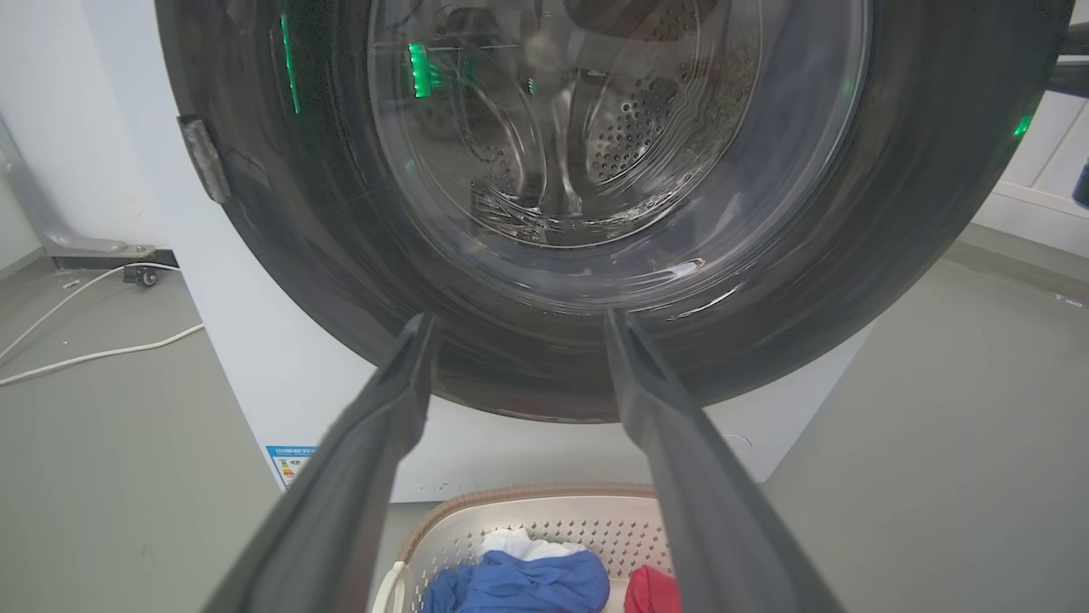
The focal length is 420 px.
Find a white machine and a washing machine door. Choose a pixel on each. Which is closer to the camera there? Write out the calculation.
White machine: pixel (256, 358), depth: about 35.6 cm
Washing machine door: pixel (851, 281), depth: about 30.0 cm
Comparison: 30.0 < 35.6
Closer to the camera: washing machine door
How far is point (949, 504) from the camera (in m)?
0.58
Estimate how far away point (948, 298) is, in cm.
107.0
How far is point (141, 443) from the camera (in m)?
0.57
